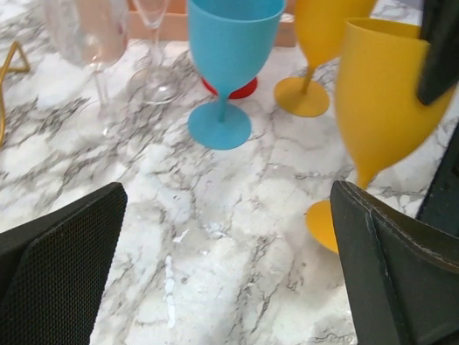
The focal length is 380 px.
Q: Moving the yellow cup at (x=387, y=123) which way, right or left, would make it less off-centre in the picture?
1: right
2: left
A: 2
Q: In photo terms, if a rope tied to the yellow cup is pulled rightwards, does the yellow cup move away from the centre or toward the centre?
1: away from the centre
2: toward the centre
A: 1
